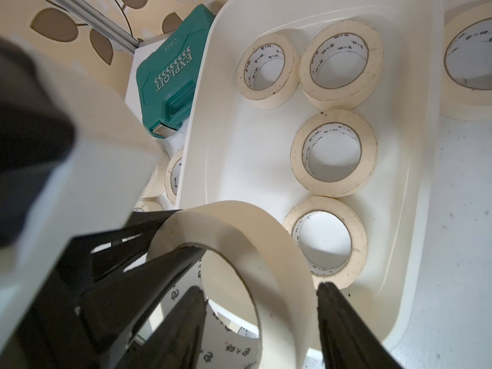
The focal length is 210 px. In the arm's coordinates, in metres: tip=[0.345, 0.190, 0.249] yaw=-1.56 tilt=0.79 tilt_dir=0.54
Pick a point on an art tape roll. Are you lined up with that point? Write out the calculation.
Art tape roll: at (350, 36)
Going straight down, the gripper lands at: (329, 249)
Error right in the picture ≈ 0.050 m
Error up in the picture ≈ 0.281 m
Picture right, in the arm's axes = (cos(yaw), sin(yaw)) = (cos(-1.56), sin(-1.56)) = (0.011, -1.000)
Picture up, in the arm's axes = (-sin(yaw), cos(yaw)) = (1.000, 0.011)
Move = error right × picture right + error up × picture up = 0.050 × (0.011, -1.000) + 0.281 × (1.000, 0.011) = (0.282, -0.047) m
Target = tip + move = (0.345, 0.190) + (0.282, -0.047) = (0.627, 0.143) m
Length of the move = √(0.282² + (-0.047)²) = 0.286 m
Lined up (within 0.02 m)? 0.286 ≥ 0.02, so no
